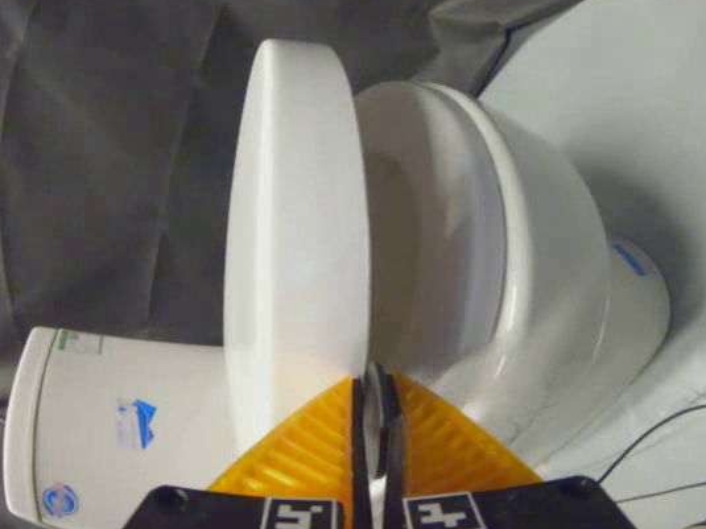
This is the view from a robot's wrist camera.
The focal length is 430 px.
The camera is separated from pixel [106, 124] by 69.9cm.
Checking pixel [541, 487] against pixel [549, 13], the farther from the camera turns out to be pixel [549, 13].
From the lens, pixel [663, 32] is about 29.7cm away.
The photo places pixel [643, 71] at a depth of 33.5cm.
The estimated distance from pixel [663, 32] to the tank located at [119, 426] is 83.1cm.
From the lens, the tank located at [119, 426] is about 44.0cm away.
